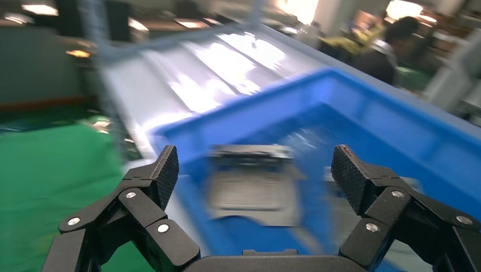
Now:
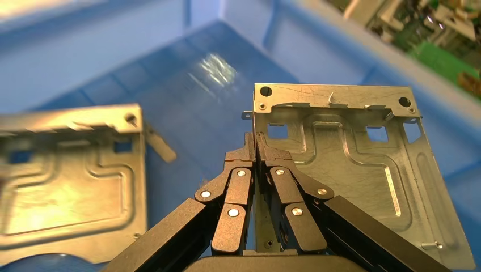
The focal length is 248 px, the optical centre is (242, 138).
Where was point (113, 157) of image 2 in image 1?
[269, 173]
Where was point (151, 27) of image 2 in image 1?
[286, 106]
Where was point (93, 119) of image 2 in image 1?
[264, 149]
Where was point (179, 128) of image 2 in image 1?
[305, 162]
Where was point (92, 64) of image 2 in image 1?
[255, 124]
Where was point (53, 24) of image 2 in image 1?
[248, 103]
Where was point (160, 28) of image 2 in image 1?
[291, 106]
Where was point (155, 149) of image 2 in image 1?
[293, 172]
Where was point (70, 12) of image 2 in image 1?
[256, 98]
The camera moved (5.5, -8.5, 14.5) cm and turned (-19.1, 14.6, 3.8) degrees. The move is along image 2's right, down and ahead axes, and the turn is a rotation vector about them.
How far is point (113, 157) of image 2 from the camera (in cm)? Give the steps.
Same point in image 1: (269, 173)
Lens distortion: small
With the camera's turn undone = (269, 173) rotated by (19.1, -14.6, -3.8) degrees = (204, 89)
Disparity in x = 204 − 113 = 91 px
Pixels from centre = 204 − 242 = -38 px
Depth = (focal length × move right − pixels from centre × move ahead) / disparity = (248 × 5.5 − (-38) × 14.5) / 91 = (1364 − (-551)) / 91 = 1915 / 91 = 21.0 cm
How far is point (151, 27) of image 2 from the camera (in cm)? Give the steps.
Same point in image 1: (286, 106)
Lens distortion: small
With the camera's turn undone = (286, 106) rotated by (19.1, -14.6, -3.8) degrees = (218, 14)
Disparity in x = 218 − 151 = 67 px
Pixels from centre = 218 − 242 = -24 px
Depth = (focal length × move right − pixels from centre × move ahead) / disparity = (248 × 5.5 − (-24) × 14.5) / 67 = (1364 − (-348)) / 67 = 1712 / 67 = 25.6 cm
